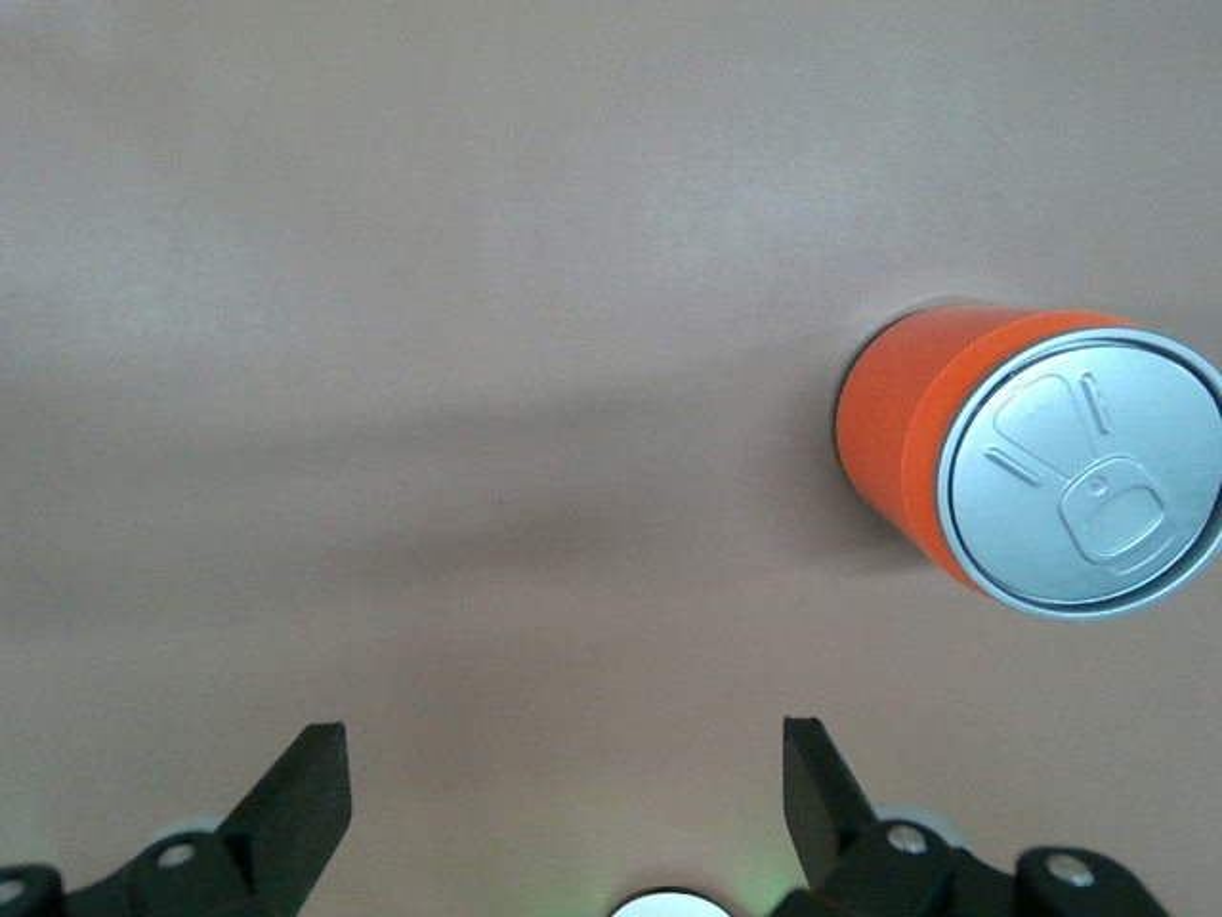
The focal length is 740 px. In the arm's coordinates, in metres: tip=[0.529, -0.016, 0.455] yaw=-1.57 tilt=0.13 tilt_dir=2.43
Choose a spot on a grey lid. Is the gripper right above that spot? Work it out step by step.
Grey lid: pixel (1079, 472)
Where the gripper would land: (642, 416)
Gap right in the image ≈ 0.243 m
Gap up in the image ≈ 0.001 m
Image right, in the arm's axes = (cos(yaw), sin(yaw)) = (cos(-1.57), sin(-1.57)) = (0.001, -1.000)
Image up, in the arm's axes = (-sin(yaw), cos(yaw)) = (1.000, 0.001)
Move = gap right · image right + gap up · image up = 0.243 · (0.001, -1.000) + 0.001 · (1.000, 0.001) = (0.001, -0.243) m
Goal = tip + move = (0.529, -0.016) + (0.001, -0.243) = (0.530, -0.259) m
Distance to move = √(0.001² + (-0.243)²) = 0.243 m
Lined up (within 0.02 m)? 0.243 ≥ 0.02, so no
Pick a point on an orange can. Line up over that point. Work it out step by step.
Orange can: pixel (1037, 444)
Where the gripper would land: (642, 416)
Gap right in the image ≈ 0.220 m
Gap up in the image ≈ 0.017 m (measured in the arm's xy plane; from this camera angle, the point appears below the landing spot)
Image right, in the arm's axes = (cos(yaw), sin(yaw)) = (cos(-1.57), sin(-1.57)) = (0.001, -1.000)
Image up, in the arm's axes = (-sin(yaw), cos(yaw)) = (1.000, 0.001)
Move = gap right · image right + gap up · image up = 0.220 · (0.001, -1.000) + 0.017 · (1.000, 0.001) = (0.017, -0.220) m
Goal = tip + move = (0.529, -0.016) + (0.017, -0.220) = (0.546, -0.236) m
Distance to move = √(0.017² + (-0.220)²) = 0.221 m
Lined up already (within 0.02 m)? 0.221 ≥ 0.02, so no
